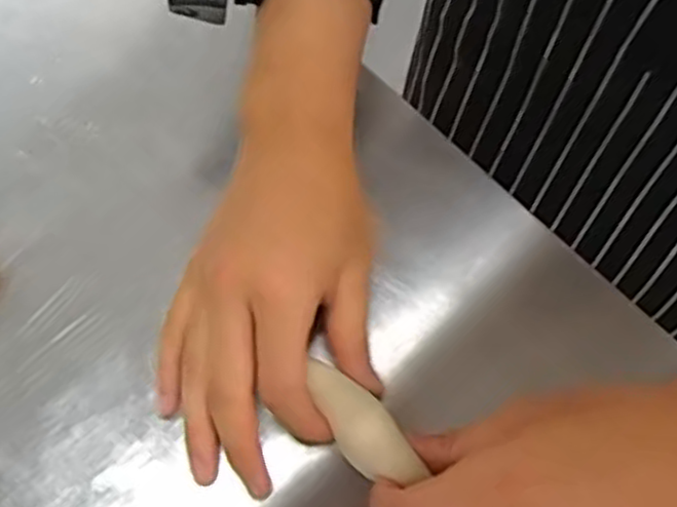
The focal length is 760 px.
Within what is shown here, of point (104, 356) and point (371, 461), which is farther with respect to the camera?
point (104, 356)

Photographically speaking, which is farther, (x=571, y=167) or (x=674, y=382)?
(x=571, y=167)

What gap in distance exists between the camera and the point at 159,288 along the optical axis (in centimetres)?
39.0

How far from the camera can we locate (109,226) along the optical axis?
40.5 cm

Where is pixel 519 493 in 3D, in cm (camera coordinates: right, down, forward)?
(6.9, 9.1, 29.2)

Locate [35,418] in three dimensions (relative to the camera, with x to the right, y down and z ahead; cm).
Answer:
(-14.6, 7.9, 36.3)

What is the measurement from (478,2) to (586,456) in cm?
40.7

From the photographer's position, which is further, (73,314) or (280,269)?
(73,314)

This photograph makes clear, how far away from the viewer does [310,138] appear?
365 millimetres

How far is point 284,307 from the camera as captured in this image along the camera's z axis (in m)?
0.333

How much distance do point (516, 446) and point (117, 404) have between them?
0.638 feet

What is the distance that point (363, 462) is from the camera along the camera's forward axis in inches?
13.35

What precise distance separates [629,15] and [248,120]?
0.288 m

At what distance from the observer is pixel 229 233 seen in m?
0.358

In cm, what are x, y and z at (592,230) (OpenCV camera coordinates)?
(22.4, -2.1, 67.9)

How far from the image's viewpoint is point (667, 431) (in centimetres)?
30.3

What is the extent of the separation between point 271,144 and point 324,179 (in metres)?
0.035

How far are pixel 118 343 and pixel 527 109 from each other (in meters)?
0.407

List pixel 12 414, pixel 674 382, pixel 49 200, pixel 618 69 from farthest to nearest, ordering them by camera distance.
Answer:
pixel 618 69, pixel 49 200, pixel 12 414, pixel 674 382

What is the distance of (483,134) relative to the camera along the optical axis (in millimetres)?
675

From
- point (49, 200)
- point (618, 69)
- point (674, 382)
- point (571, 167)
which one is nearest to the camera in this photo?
point (674, 382)

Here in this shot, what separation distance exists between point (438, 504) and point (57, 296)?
0.217m

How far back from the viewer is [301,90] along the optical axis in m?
0.370
